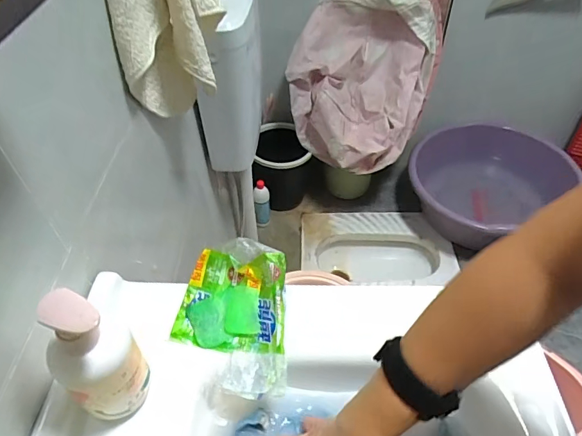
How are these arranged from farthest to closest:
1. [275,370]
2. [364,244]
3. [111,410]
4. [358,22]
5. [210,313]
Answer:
1. [364,244]
2. [358,22]
3. [210,313]
4. [275,370]
5. [111,410]

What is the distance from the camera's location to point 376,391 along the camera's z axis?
0.324 meters

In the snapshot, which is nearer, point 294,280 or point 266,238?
point 294,280

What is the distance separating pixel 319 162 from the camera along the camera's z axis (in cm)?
154.2

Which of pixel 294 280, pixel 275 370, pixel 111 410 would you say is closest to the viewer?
pixel 111 410

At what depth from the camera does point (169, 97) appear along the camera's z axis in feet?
2.218

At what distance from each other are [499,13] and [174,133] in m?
1.091

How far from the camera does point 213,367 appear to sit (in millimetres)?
440

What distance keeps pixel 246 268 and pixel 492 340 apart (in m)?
0.270

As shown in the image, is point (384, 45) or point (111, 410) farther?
point (384, 45)

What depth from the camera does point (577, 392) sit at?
3.095ft

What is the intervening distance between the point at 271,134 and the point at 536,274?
1410mm

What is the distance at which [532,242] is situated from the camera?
0.888ft

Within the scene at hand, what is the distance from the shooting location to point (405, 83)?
1.395m

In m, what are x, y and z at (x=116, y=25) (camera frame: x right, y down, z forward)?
(-0.215, -0.238, 0.527)

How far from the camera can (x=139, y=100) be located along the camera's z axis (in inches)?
24.31

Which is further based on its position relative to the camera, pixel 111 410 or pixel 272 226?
pixel 272 226

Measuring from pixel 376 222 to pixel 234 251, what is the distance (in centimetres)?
122.4

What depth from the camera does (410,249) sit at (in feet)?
5.330

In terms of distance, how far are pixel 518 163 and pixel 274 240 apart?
39.95 inches

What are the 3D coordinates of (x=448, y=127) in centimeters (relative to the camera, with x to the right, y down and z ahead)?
(60.1, -34.7, 163.4)

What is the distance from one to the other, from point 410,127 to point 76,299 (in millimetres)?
1404

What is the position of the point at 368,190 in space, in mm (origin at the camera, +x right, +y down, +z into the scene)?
(321, -117, 1782)
